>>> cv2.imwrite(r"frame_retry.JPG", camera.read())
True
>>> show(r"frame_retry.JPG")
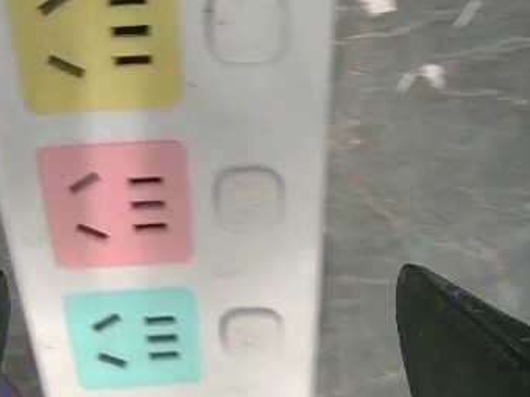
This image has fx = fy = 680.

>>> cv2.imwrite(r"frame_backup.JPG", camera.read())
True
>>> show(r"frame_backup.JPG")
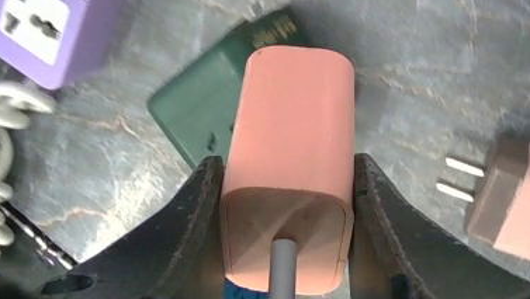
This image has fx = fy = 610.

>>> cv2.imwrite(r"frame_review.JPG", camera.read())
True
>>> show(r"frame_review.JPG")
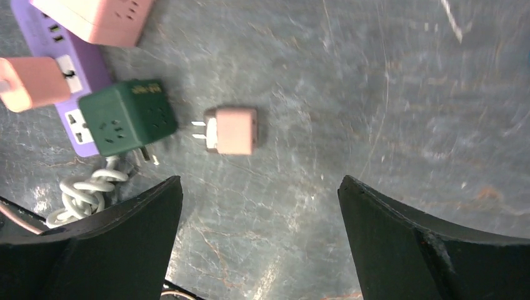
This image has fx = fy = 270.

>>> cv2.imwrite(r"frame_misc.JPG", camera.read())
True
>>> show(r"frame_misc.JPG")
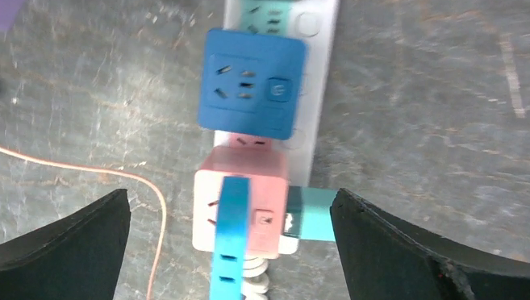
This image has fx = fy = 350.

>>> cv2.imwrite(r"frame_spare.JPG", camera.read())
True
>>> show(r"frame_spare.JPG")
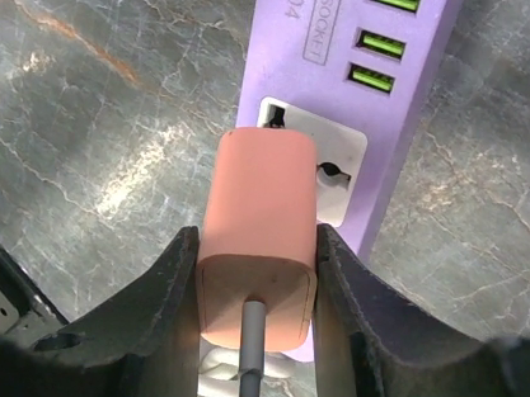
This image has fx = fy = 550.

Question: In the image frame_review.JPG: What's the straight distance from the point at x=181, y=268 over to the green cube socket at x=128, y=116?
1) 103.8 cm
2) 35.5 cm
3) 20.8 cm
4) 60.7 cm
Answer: 3

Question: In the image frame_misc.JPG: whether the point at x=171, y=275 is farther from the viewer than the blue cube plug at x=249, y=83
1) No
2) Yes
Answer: 2

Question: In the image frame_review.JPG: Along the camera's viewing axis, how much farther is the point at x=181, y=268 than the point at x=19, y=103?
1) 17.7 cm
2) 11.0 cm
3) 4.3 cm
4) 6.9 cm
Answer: 2

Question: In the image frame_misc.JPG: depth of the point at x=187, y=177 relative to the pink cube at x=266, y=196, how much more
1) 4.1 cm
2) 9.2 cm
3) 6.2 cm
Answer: 2

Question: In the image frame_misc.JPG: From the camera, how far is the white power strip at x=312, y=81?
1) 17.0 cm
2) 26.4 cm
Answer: 2

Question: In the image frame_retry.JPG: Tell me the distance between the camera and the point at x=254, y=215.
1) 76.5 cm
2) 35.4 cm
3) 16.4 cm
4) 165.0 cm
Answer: 3

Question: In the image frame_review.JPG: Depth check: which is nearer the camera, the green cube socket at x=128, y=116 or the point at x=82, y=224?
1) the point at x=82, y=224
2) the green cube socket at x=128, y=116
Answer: 1

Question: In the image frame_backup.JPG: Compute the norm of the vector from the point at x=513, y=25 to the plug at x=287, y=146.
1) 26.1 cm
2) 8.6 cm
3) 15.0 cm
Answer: 3

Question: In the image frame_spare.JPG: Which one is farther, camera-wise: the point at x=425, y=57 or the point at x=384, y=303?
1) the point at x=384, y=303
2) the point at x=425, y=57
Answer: 2

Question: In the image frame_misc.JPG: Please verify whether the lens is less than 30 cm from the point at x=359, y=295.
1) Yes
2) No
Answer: 1

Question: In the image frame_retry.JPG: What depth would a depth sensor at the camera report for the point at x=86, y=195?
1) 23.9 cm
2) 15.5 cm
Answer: 2

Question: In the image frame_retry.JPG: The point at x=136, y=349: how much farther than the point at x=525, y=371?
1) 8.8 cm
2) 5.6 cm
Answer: 1

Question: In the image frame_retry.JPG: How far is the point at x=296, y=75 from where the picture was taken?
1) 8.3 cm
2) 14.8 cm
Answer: 2

